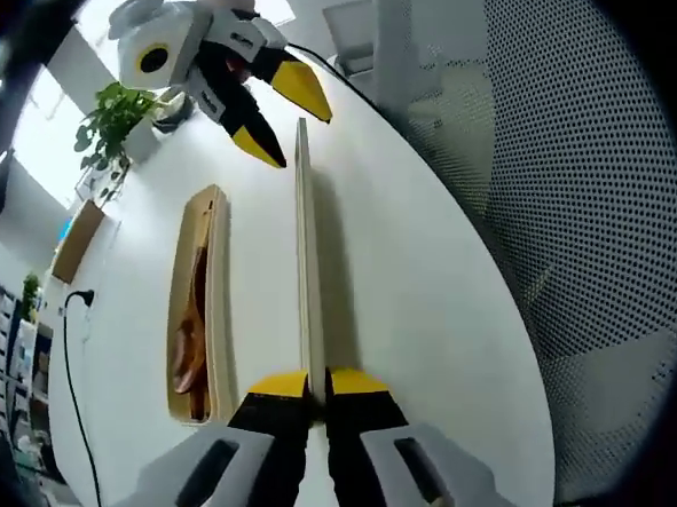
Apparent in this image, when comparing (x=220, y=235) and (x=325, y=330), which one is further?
(x=220, y=235)

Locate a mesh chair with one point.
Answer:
(588, 187)

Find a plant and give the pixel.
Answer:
(112, 124)

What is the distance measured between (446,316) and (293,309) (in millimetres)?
100

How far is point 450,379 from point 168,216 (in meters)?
0.393

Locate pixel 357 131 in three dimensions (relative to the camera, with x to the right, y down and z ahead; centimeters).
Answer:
(2.3, -13.9, 25.0)

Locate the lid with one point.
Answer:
[307,255]

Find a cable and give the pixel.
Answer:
(68, 359)

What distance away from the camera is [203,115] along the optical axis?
602 millimetres

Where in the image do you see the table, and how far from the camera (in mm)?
(416, 290), 145 mm

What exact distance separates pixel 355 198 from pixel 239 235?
0.374 feet

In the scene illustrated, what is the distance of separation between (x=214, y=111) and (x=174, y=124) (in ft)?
2.586

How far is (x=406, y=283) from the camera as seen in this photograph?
14.9 centimetres

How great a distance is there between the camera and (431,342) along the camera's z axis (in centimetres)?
12.6

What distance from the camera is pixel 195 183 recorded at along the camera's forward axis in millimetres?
320

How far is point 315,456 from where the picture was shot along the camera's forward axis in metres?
0.107

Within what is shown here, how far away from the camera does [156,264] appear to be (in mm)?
250

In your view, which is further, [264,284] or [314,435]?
[264,284]

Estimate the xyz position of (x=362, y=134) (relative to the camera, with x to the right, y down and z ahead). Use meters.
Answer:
(0.027, -0.131, 0.244)

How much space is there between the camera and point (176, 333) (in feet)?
0.506

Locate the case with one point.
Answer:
[204,307]

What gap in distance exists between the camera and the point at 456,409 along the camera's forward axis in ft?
0.332

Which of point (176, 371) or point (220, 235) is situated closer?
point (176, 371)
